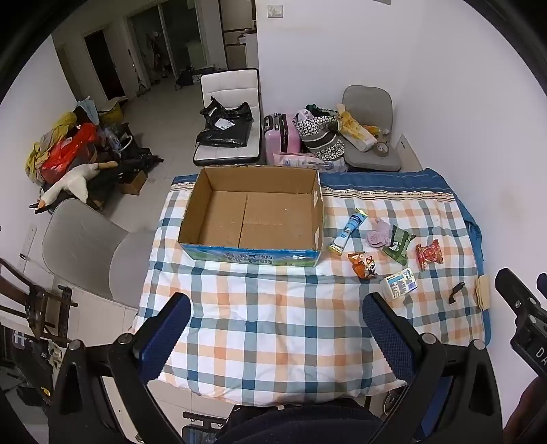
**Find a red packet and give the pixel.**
x=428, y=254

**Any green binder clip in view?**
no

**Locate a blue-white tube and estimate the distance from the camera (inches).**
x=348, y=231, 22.5 inches

